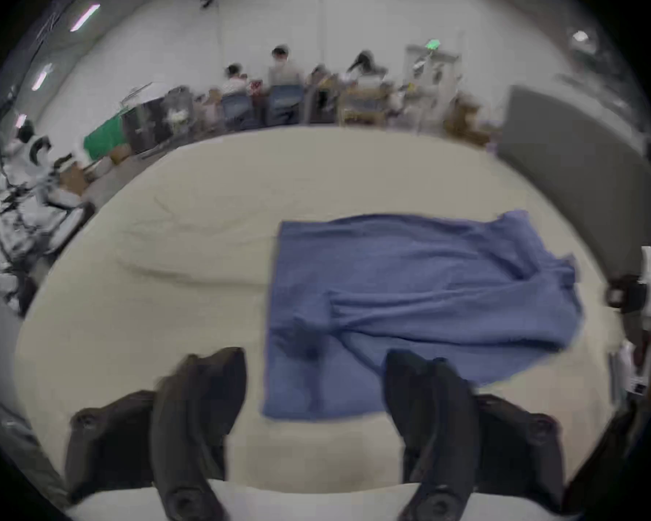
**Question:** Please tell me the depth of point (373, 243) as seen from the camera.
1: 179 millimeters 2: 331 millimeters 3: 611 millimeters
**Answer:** 2

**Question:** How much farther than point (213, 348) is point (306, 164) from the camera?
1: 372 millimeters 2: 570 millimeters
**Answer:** 1

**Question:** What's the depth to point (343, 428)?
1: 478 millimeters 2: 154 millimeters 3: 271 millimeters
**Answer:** 2

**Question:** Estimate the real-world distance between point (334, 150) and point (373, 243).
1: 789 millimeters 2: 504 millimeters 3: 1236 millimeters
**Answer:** 2

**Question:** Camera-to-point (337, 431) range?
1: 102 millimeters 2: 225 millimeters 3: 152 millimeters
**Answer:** 3

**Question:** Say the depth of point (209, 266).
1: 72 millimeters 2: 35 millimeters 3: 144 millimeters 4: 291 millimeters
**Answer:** 4

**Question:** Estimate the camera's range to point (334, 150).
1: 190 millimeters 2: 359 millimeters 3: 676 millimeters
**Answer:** 3

